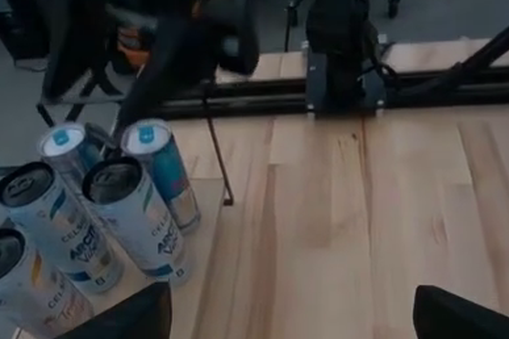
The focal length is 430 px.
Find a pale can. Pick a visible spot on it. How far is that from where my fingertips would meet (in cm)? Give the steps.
Where the fingertips would meet: pixel (305, 308), depth ~ 11.0 cm
Pale can: pixel (129, 208), depth ~ 35.5 cm
Ahead = object depth - fingertip depth = 35.5 - 11.0 = 24.5 cm
Right of the fingertips ~ -12.4 cm
Down from the fingertips ~ -4.1 cm
Straight-line distance = sqrt(ahead**2 + right**2 + down**2) = sqrt(24.5**2 + (-12.4)**2 + (-4.1)**2) = 27.8 cm
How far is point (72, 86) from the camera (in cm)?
31.3
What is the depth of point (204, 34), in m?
0.279
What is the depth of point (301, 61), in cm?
78.1
